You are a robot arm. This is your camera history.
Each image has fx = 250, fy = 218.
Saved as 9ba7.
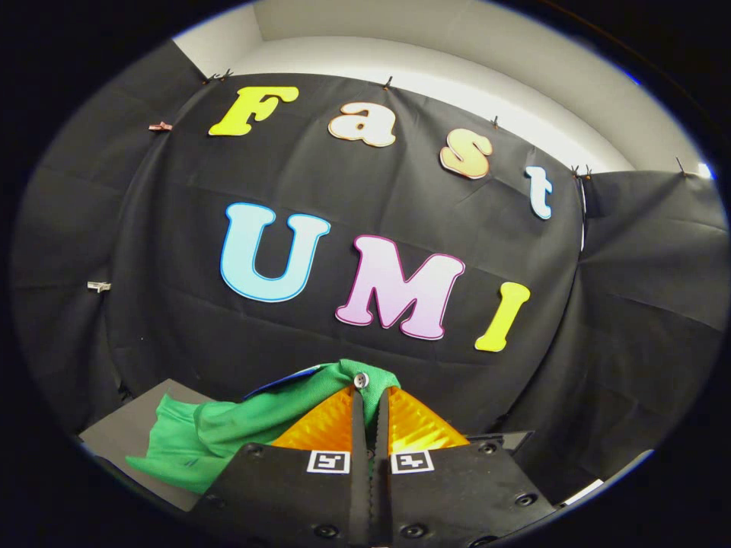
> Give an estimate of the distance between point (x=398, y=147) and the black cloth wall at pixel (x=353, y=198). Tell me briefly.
Looks like 26.1 centimetres.
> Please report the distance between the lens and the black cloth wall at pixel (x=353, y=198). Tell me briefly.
It's 72.8 centimetres away.
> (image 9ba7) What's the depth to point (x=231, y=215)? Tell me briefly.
Estimated at 67.8 centimetres.
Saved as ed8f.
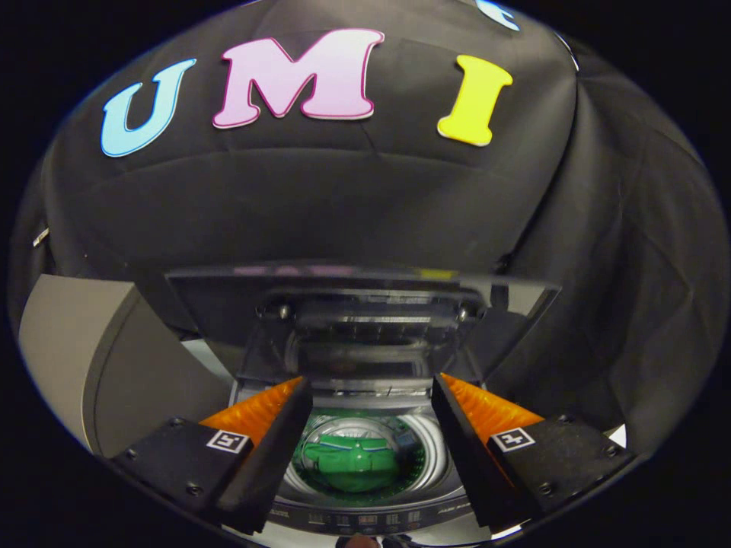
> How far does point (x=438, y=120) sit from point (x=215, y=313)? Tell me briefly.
I'd say 58.7 centimetres.
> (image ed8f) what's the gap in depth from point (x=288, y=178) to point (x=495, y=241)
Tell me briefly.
19.0 centimetres, approximately.
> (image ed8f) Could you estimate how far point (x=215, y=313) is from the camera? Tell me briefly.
I'd say 20.5 centimetres.
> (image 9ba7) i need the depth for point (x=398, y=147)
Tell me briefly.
It's roughly 72.4 centimetres from the lens.
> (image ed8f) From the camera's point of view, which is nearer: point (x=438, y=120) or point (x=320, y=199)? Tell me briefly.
Point (x=438, y=120), by the look of it.
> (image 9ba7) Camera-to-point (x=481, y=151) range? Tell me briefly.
Estimated at 74.1 centimetres.
